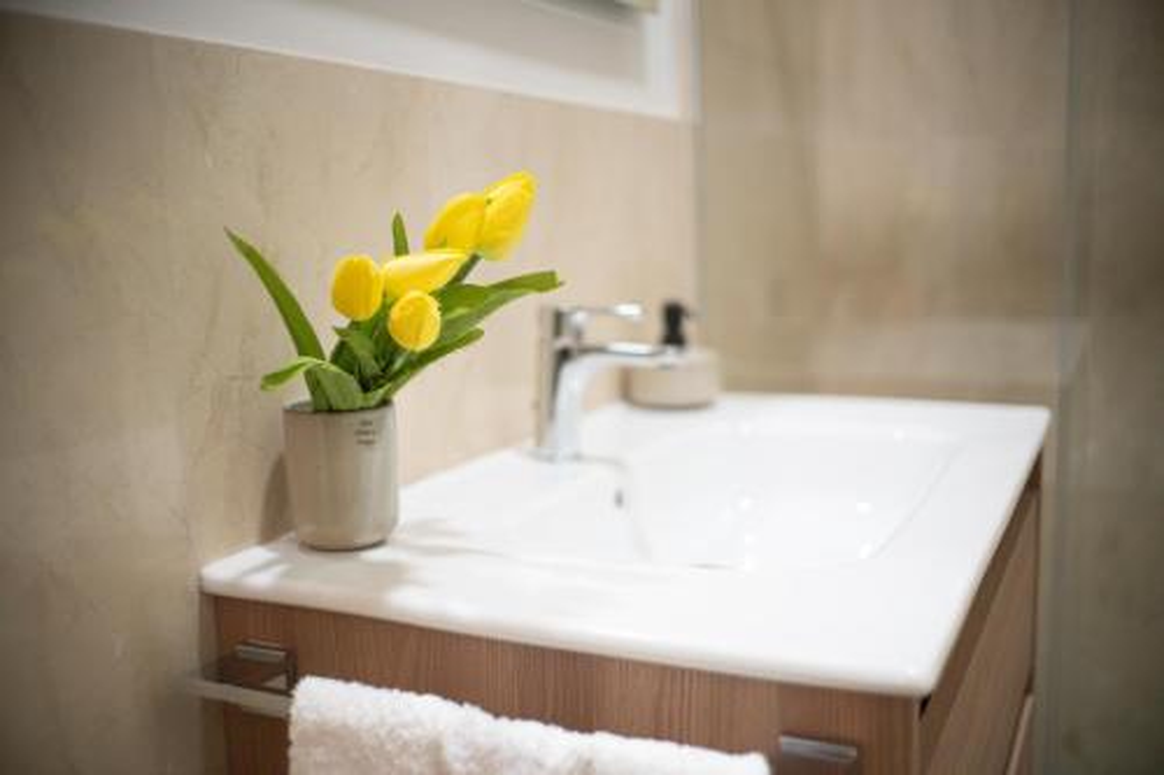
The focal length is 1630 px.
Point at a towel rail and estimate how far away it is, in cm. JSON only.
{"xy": [275, 683], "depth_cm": 108.4}
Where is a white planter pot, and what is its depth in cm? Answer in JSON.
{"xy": [341, 475], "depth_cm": 110.3}
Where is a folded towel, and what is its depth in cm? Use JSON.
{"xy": [464, 738], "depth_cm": 96.1}
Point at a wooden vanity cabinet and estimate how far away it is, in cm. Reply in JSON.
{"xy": [683, 699], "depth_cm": 96.6}
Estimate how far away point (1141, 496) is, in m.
1.641
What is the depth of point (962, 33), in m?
1.652
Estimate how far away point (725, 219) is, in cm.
184.9
